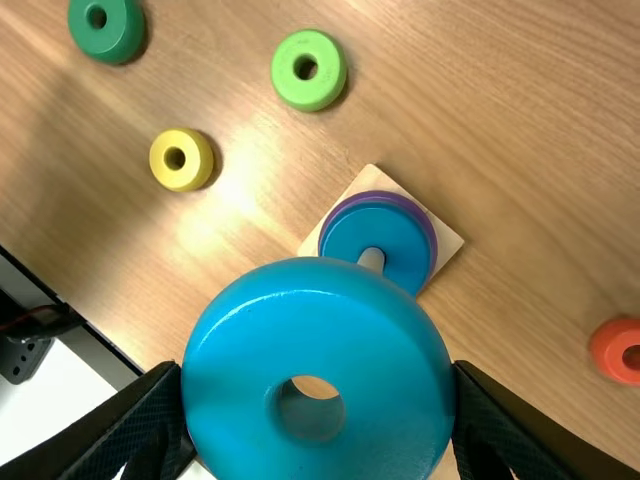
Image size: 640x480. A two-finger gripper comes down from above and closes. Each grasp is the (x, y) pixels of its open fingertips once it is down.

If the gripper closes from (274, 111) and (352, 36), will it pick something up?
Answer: Yes

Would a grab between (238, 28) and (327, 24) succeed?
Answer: No

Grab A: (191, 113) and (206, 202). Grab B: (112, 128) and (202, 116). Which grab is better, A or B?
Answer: A

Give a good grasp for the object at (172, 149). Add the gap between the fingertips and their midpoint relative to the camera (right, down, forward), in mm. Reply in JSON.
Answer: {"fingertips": [[185, 203], [188, 114]], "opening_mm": 69, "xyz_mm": [-100, -64, 304]}

